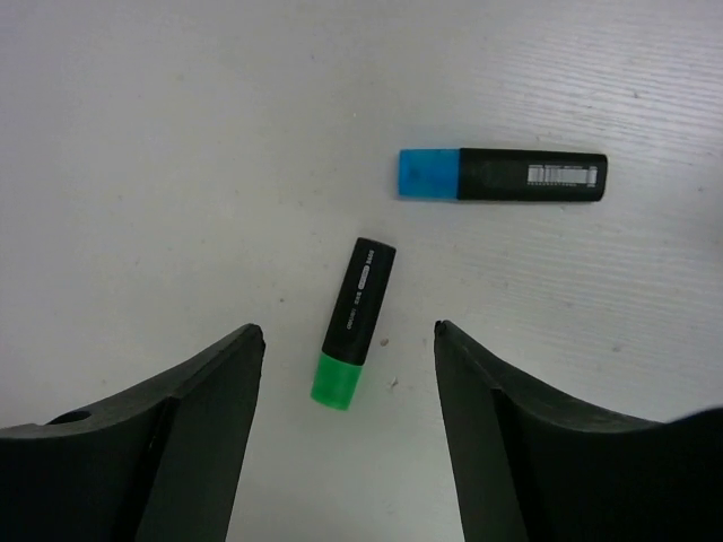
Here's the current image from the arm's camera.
the marker at 357,307 estimated length:
10.3 cm
the blue cap at 427,169 grip opening:
3.1 cm
required jaw opening for the marker at 357,307:
2.6 cm
the blue cap at 427,169 distance from viewpoint:
23.3 cm
distance camera to the marker at 357,307:
25.7 cm
